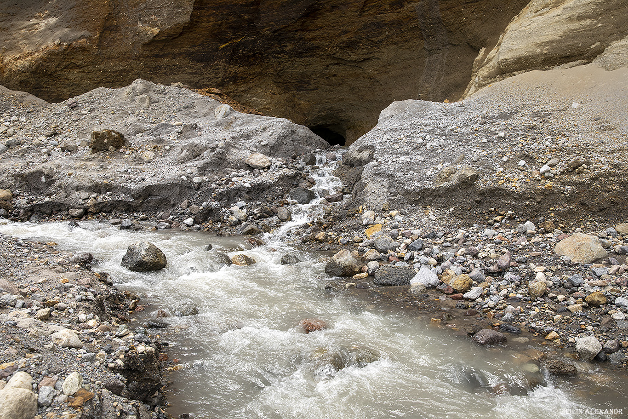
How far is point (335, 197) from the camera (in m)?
7.141
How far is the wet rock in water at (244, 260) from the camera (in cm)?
518.4
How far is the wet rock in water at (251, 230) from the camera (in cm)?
646.1
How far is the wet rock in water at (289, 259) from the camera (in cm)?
528.5
